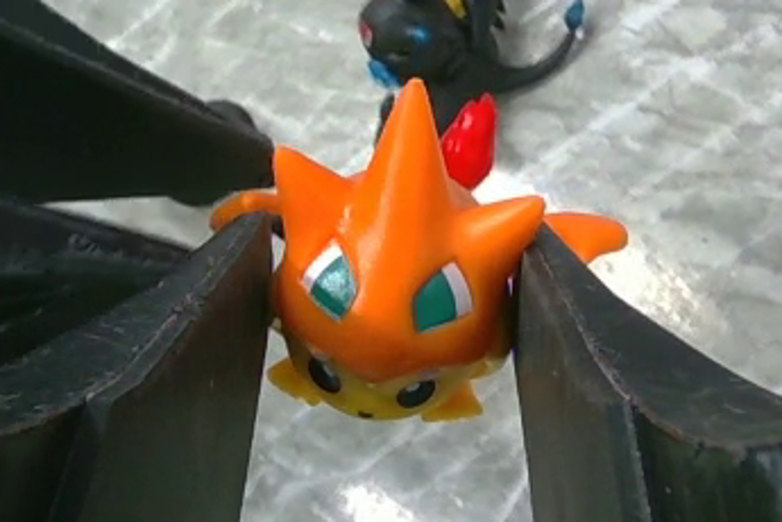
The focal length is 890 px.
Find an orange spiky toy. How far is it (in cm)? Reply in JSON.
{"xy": [395, 271], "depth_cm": 12.2}
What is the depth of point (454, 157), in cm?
19.3
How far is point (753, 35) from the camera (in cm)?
30.9
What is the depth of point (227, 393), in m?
0.12
